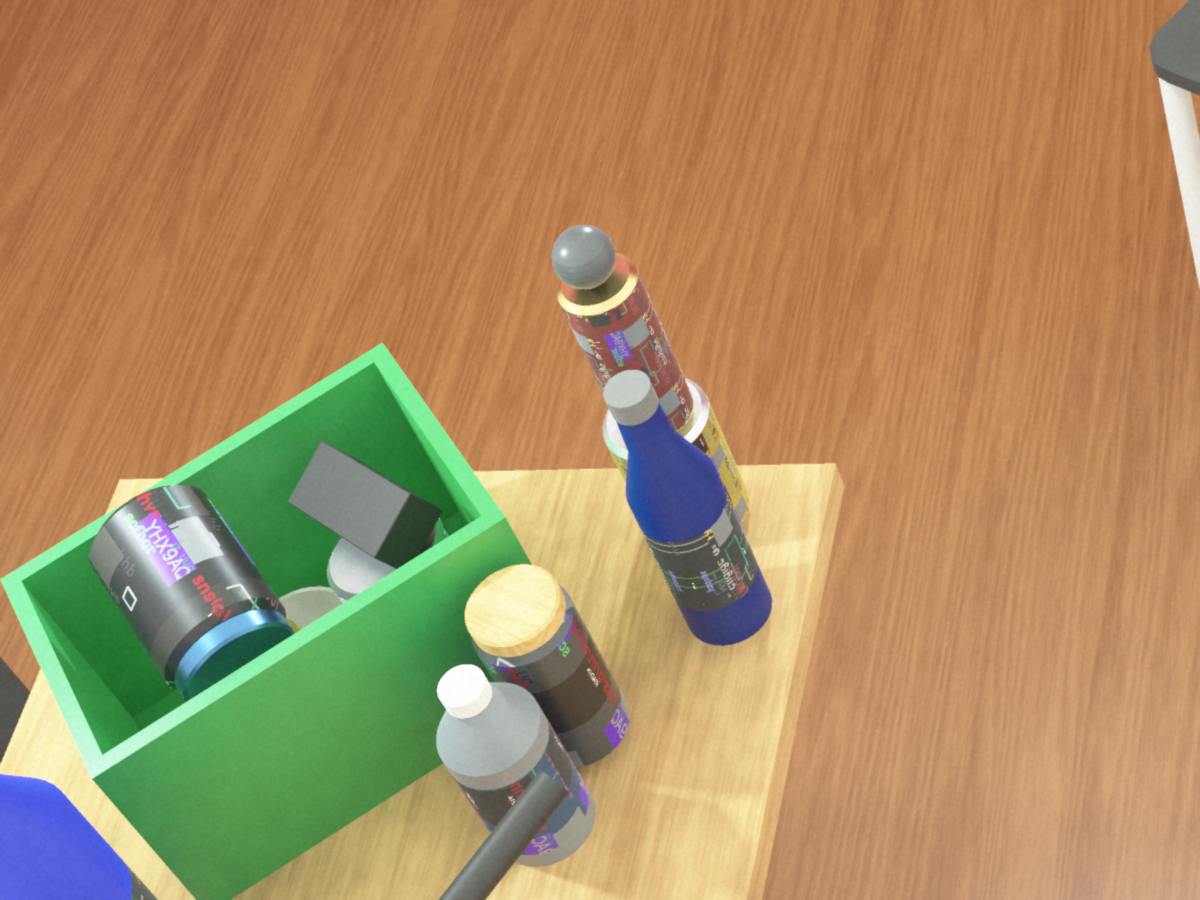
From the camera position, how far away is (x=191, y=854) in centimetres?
158.5

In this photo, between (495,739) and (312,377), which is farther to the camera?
(312,377)

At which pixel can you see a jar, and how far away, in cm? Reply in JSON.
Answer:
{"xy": [186, 587], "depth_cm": 153.6}

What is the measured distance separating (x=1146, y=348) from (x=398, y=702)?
144.0cm

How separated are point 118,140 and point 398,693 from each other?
223.8cm

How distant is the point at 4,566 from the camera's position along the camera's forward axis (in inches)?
123.88

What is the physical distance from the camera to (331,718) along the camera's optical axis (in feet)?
5.150

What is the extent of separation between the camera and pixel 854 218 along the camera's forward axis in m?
3.066

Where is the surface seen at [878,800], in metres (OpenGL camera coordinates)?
(0.285, -0.359, -2.519)

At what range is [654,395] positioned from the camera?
1488 millimetres

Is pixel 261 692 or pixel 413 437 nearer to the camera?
pixel 261 692

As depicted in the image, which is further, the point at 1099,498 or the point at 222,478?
the point at 1099,498

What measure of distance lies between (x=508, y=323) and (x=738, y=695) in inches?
62.34

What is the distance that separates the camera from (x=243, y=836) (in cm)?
159.7

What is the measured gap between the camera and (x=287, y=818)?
1606 millimetres

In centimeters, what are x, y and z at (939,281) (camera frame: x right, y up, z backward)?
(40.8, 20.3, -295.3)

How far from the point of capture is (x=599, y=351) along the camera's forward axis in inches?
61.04

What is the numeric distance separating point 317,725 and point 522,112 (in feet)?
6.380
